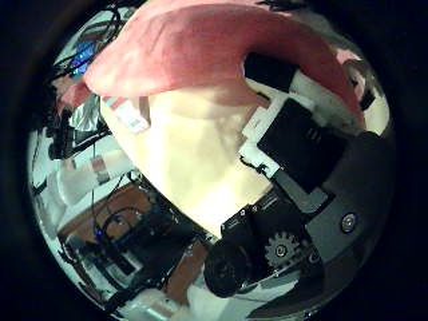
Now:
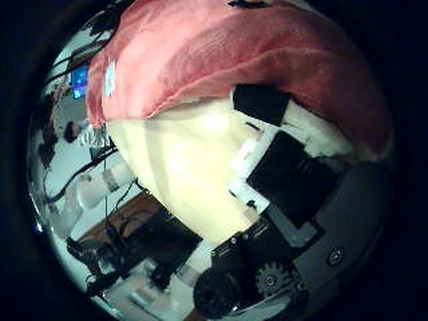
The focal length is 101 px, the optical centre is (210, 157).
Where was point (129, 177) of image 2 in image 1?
[122, 166]
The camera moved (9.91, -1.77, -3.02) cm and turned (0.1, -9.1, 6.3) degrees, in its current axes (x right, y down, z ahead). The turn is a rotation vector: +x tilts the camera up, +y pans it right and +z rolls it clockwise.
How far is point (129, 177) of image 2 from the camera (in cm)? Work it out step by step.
In image 1: (122, 166)
Lens distortion: too large to triangulate
Estimated depth ~ 34.9 cm
